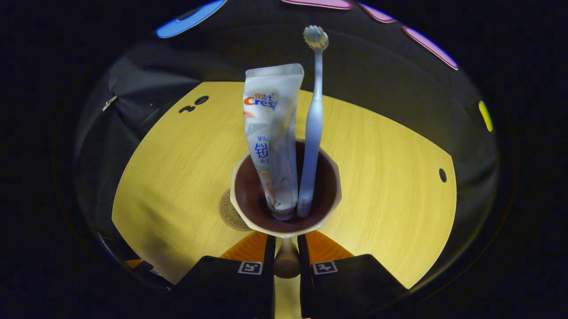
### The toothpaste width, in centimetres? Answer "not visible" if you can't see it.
around 3.1 centimeters

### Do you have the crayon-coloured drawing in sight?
no

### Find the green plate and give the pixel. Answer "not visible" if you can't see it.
not visible

